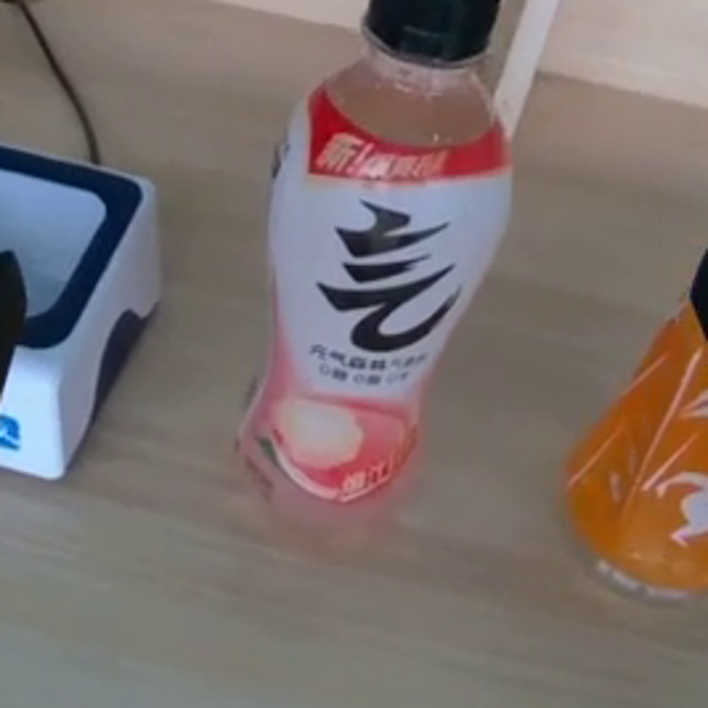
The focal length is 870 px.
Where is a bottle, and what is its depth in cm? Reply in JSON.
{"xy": [391, 168], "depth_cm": 20.3}
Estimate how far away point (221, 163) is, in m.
0.489
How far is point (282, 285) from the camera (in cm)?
24.4
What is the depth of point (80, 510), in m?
0.330
